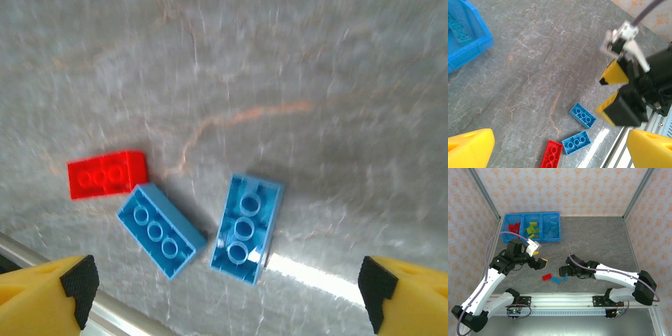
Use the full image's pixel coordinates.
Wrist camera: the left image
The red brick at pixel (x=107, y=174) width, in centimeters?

3.2 cm or so.

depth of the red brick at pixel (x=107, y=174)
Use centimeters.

It's about 21.1 cm away.

